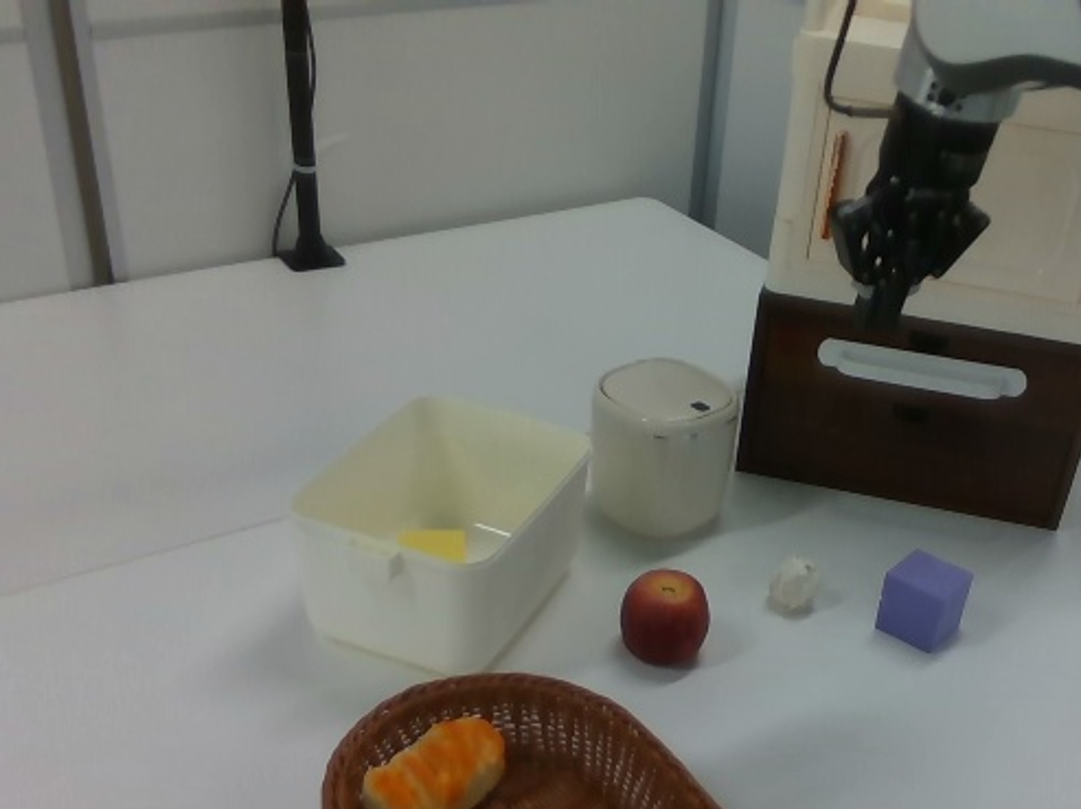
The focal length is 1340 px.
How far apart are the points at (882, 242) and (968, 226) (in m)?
0.066
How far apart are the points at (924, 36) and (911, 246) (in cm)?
25.0
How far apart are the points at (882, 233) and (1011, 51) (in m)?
0.251
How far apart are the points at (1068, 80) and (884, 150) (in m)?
0.240
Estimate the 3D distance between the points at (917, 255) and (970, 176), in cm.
8.1
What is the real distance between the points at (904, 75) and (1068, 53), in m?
0.209
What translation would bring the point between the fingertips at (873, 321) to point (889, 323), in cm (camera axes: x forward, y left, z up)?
-0.2, -1.2, -0.2
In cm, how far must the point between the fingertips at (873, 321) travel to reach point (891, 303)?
1.9
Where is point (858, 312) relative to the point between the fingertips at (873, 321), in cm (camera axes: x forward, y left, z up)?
-2.1, 1.5, 0.3
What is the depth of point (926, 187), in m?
0.929
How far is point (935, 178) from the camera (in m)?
0.924
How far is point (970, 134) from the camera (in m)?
0.909
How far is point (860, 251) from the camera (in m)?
0.969
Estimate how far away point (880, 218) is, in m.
0.960
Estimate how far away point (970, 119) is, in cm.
89.1
